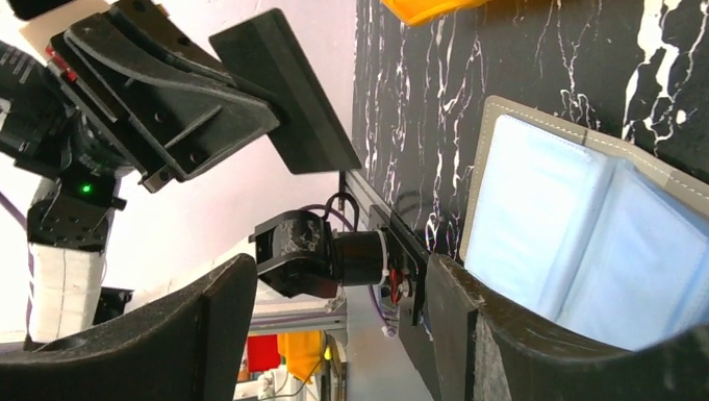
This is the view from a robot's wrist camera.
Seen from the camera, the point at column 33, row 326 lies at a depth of 0.448 m.
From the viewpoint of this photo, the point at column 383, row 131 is 0.551 m away.
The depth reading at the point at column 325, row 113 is 0.219 m.
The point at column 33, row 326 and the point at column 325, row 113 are 0.417 m apart.
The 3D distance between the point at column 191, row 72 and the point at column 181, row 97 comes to 0.015 m.
